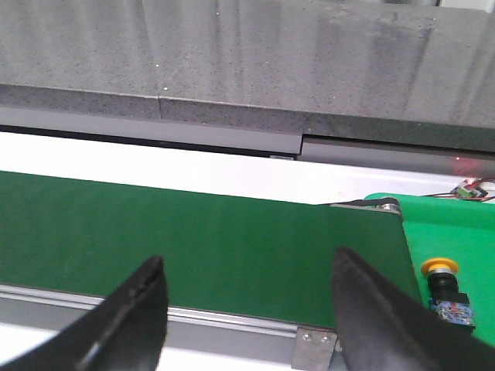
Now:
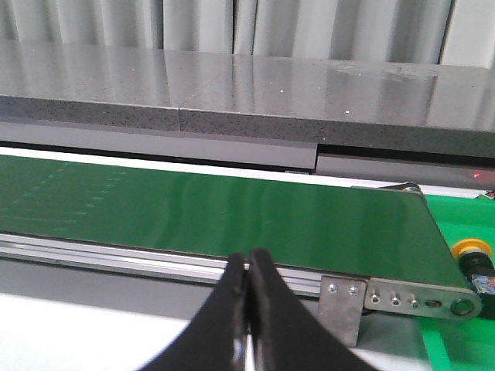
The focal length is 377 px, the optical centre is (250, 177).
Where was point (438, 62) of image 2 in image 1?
[436, 4]
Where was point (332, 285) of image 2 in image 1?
[306, 335]
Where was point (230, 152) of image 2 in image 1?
[214, 138]
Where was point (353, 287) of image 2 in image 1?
[325, 337]
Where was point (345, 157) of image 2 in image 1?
[330, 143]
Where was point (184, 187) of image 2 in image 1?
[168, 211]
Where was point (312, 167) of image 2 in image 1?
[297, 152]
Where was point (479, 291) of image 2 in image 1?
[440, 319]
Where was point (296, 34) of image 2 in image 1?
out of view
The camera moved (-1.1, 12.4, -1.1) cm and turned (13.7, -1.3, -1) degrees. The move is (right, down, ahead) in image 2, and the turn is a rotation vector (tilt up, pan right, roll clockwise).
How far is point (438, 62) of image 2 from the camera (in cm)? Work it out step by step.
In image 1: (436, 4)
Lens distortion: small
Corrected for the turn = (436, 4) rotated by (-13.7, 1.3, 1) degrees = (435, 106)
Parallax in y = 106 − 62 = 44 px
Pixels from centre = 106 − 177 = -71 px
Depth = (focal length × move down − pixels from centre × move ahead) ÷ parallax = (377 × 12.4 − (-71) × (-1.1)) ÷ 44 = (4674.8 − 78.1) ÷ 44 = 4596.7 ÷ 44 = 104.5 cm
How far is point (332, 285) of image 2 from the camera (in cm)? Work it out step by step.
In image 1: (306, 335)
Lens distortion: small
Corrected for the turn = (306, 335) rotated by (-13.7, 1.3, 1) degrees = (320, 458)
Parallax in y = 458 − 285 = 173 px
Pixels from centre = 458 − 177 = 281 px
Depth = (focal length × move down − pixels from centre × move ahead) ÷ parallax = (377 × 12.4 − 281 × (-1.1)) ÷ 173 = (4674.8 − (-309.1)) ÷ 173 = 4983.9 ÷ 173 = 28.8 cm
